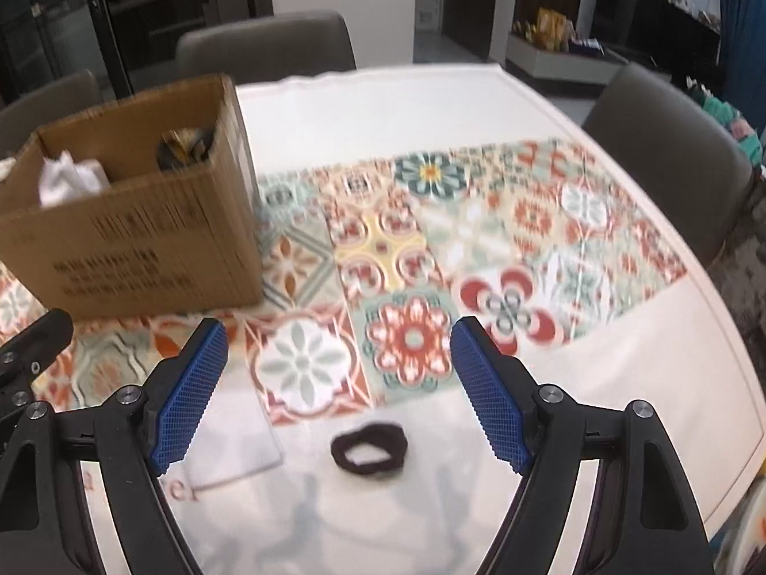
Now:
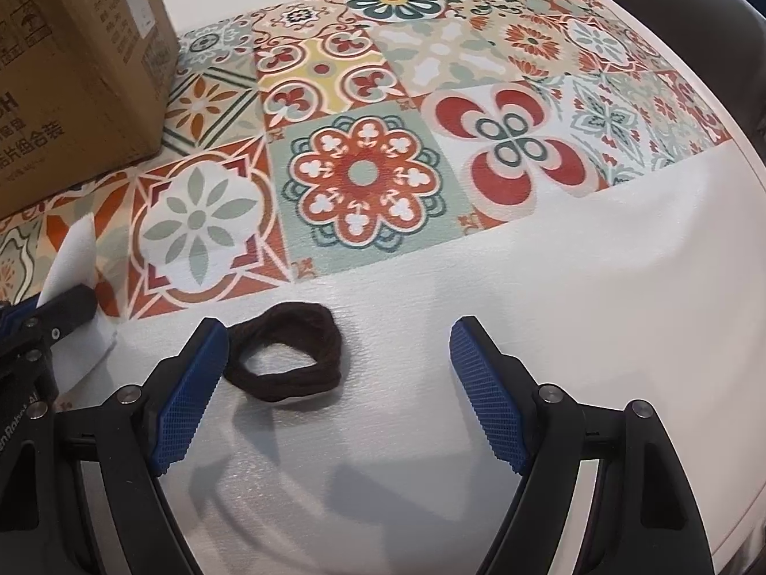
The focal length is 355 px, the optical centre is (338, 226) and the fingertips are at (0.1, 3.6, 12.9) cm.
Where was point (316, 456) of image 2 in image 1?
[385, 510]
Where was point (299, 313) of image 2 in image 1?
[381, 428]
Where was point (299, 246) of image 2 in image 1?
[376, 386]
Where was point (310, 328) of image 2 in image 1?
[388, 436]
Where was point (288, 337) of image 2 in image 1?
[373, 440]
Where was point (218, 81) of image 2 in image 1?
[300, 244]
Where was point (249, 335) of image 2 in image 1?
[349, 440]
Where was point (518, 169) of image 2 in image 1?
[510, 335]
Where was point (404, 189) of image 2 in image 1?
[439, 350]
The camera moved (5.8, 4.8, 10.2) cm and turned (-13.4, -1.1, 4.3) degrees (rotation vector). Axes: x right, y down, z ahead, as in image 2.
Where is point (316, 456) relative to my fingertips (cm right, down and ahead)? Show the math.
Same point in image 1: (385, 510)
Lens distortion: too large to triangulate
Estimated depth ≈ 11.6 cm
Right of the camera ≈ -0.9 cm
Down from the camera ≈ 8.9 cm
From the fingertips = (right, down, depth) − fingertips = (-0.9, 8.9, 11.6) − (0.1, 3.6, 12.9) = (-1.0, 5.3, -1.3) cm
If I closed now, would that point be between the fingertips? no
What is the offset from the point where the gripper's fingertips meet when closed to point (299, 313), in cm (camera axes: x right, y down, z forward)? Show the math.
Same point in image 1: (381, 428)
Lens distortion: too large to triangulate
Estimated depth ≈ 13.5 cm
Right of the camera = (x − centre x) × depth / focal length = (299 − 338) × 13.5 / 355 = -1.5 cm
Down from the camera = (y − centre y) × depth / focal length = (313 − 226) × 13.5 / 355 = 3.3 cm
From the fingertips = (right, down, depth) − fingertips = (-1.5, 3.3, 13.5) − (0.1, 3.6, 12.9) = (-1.6, -0.3, 0.6) cm
If I closed now, would that point be between the fingertips? maybe
